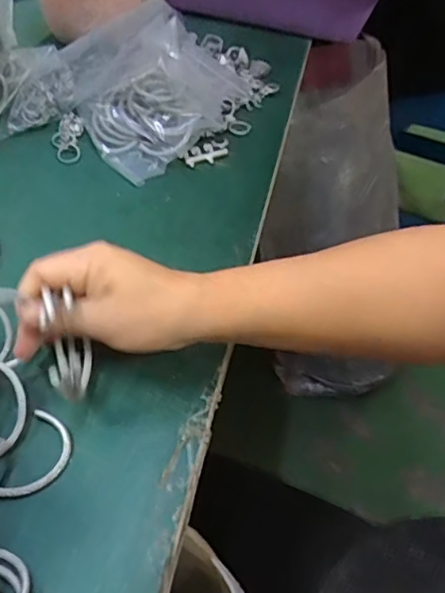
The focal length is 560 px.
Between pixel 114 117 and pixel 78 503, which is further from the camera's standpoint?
pixel 114 117

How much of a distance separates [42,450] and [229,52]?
0.504m

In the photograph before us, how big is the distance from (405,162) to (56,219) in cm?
128.1

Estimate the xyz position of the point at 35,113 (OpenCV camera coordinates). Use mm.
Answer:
(-185, -178, 551)

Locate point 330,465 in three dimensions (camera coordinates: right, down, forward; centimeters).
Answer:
(21.6, 34.5, 112.8)

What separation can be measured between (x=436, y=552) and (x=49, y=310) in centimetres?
30.1

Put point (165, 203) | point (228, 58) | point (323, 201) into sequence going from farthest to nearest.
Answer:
point (323, 201), point (228, 58), point (165, 203)

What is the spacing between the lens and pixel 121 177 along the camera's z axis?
1.725 feet

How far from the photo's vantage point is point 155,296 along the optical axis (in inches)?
13.03

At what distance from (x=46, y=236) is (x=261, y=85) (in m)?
0.308

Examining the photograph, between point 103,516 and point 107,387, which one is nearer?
point 103,516

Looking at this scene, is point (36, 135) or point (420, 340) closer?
point (420, 340)

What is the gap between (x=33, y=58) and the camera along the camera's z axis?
0.598 m

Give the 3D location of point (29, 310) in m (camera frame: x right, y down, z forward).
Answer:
(-0.116, 0.009, 0.327)

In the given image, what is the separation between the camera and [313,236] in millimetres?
1033

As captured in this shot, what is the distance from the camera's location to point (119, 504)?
32.1cm

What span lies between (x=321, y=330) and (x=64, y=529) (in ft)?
0.628

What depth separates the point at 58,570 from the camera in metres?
0.294

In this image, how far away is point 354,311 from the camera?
333 mm

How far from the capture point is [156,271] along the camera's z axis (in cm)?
34.4

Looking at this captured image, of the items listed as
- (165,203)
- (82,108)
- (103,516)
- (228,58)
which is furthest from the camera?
(228,58)

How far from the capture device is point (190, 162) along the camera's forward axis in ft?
1.790

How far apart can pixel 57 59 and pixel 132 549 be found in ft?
1.630
